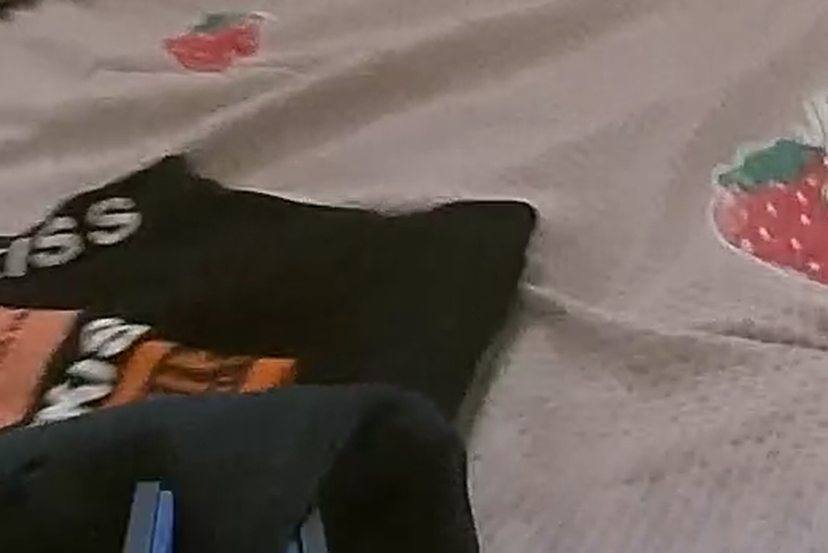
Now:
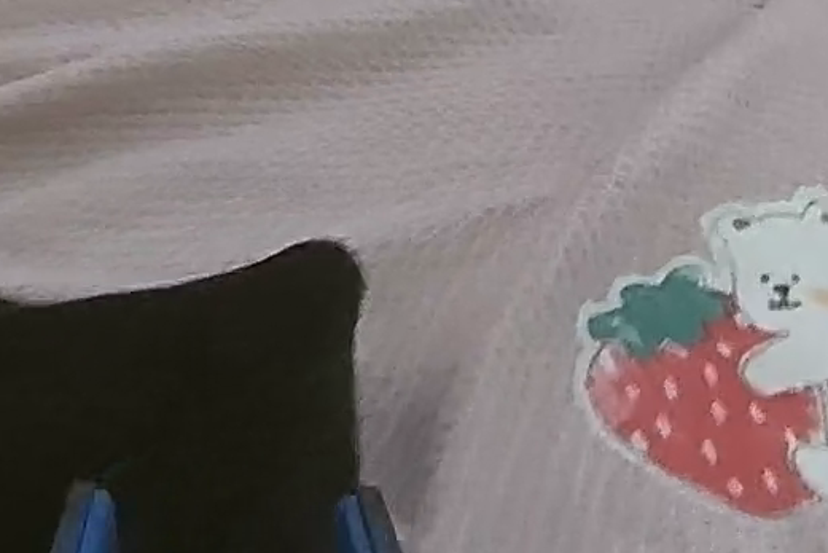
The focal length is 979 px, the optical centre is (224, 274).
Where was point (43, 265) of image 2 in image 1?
[346, 185]
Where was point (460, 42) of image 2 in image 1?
[636, 6]
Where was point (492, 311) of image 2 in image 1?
[650, 175]
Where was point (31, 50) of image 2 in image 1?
[326, 50]
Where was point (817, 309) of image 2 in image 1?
out of view
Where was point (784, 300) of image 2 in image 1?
out of view
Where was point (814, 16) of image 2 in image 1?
out of view
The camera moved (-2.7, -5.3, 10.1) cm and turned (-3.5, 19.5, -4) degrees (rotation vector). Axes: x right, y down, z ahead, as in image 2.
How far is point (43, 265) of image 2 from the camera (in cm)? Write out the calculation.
Match in image 1: (346, 185)
Lens distortion: small
With the camera's turn undone = (346, 185) rotated by (3.5, -19.5, 4) degrees = (17, 119)
Shift in y = 119 - 265 = -146 px
Pixels from centre = 119 - 274 = -155 px
Depth = (focal length * move down - pixels from centre * move ahead) / shift = (979 * (-5.3) - (-155) * 10.1) / (-146) = (-5188.7 - (-1565.5)) / (-146) = -3623.2 / (-146) = 24.8 cm
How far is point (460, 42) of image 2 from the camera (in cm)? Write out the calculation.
Match in image 1: (636, 6)
Lens distortion: too large to triangulate
Estimated depth ~ 29.0 cm
